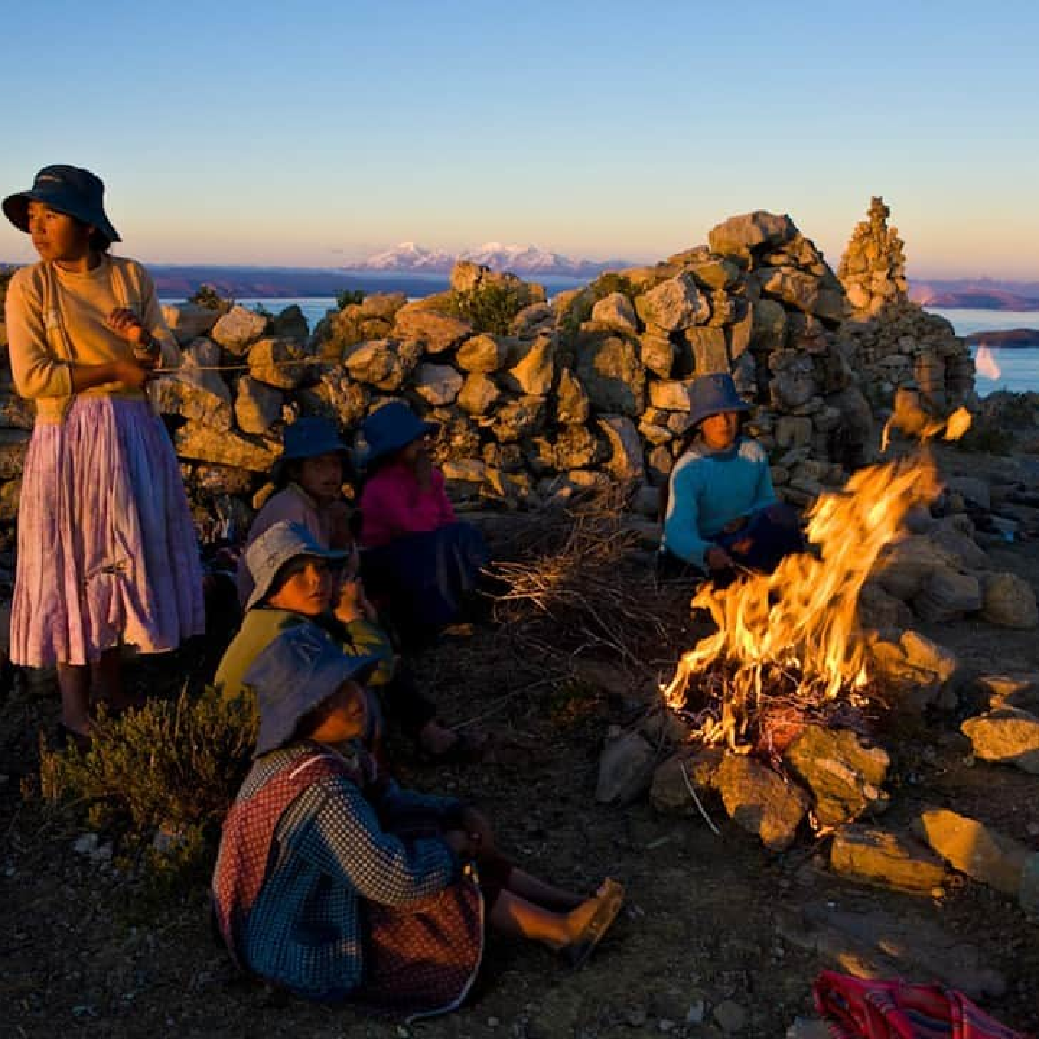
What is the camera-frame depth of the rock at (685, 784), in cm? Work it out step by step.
Edge pixels: (648, 796), (720, 797)
Real size parallel to the image plane ~ 30.2 cm
Size in the image = sqrt((720 - 648)**2 + (797 - 796)**2) = 72 px
Focal length ~ 1130 px
Depth = focal length * real size / size in the image = 1130 * 30.2 / 72 = 474.0 cm
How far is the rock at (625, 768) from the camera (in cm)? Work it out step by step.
Edge pixels: (623, 731), (623, 804)
Real size parallel to the image plane ~ 31.5 cm
Size in the image = 804 - 731 = 73 px
Depth = focal length * real size / size in the image = 1130 * 31.5 / 73 = 487.6 cm
